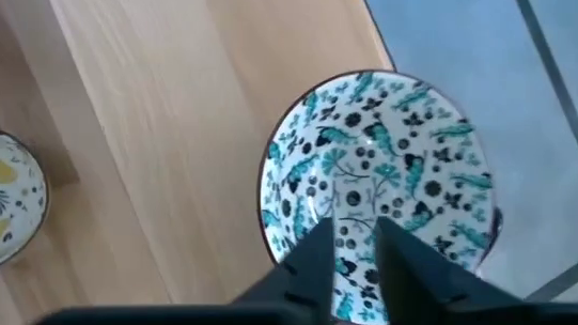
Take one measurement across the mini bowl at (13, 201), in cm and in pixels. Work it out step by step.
True span ≈ 9.6 cm
Edges: (12, 136), (12, 254)
Span in pixels = 254 - 136 = 118 px
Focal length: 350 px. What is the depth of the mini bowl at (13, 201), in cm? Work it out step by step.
Depth = focal length × true span / span in pixels = 350 × 9.6 / 118 = 28.5 cm
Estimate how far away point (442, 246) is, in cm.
21.0
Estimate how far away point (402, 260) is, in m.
0.074
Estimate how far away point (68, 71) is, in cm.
34.1
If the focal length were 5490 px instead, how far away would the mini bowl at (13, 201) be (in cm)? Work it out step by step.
Depth = focal length × true span / span in pixels = 5490 × 9.6 / 118 = 446.6 cm
